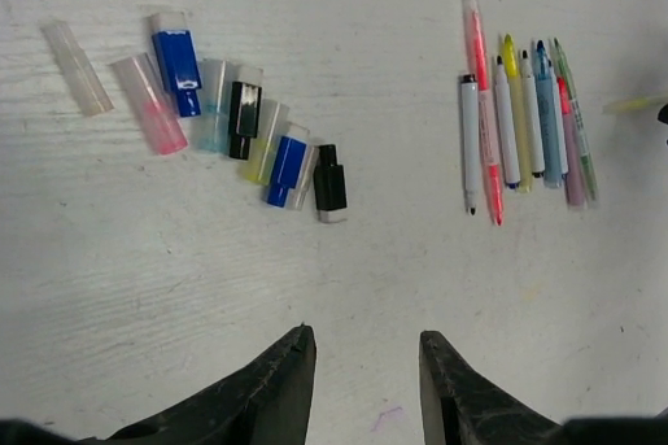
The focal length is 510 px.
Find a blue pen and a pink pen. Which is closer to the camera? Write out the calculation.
Blue pen: at (553, 175), depth ≈ 38.4 cm
Pink pen: at (477, 61), depth ≈ 31.4 cm
Depths: 31.4 < 38.4
Closer to the camera: pink pen
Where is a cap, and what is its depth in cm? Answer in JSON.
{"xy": [88, 94], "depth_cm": 19.8}
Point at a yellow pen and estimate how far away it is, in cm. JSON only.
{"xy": [510, 55], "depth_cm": 32.9}
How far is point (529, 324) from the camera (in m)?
0.419
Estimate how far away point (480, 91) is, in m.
0.320
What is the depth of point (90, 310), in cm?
21.5
